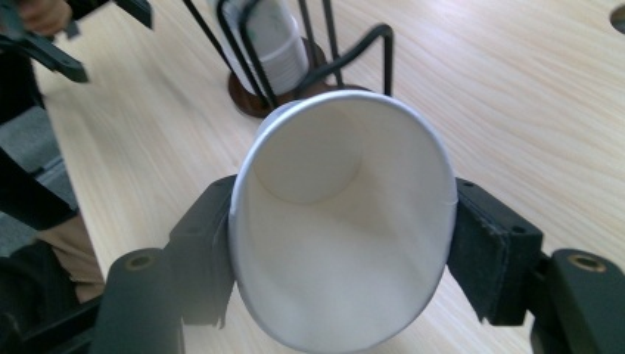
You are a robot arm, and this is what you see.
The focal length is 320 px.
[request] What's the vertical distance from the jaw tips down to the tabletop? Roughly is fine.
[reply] 0.14m.
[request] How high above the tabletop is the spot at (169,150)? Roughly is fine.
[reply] 0.00m.
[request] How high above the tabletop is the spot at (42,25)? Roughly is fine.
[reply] 0.10m.
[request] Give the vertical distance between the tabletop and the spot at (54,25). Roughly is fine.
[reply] 0.09m.
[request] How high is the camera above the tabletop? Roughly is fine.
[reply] 0.24m.
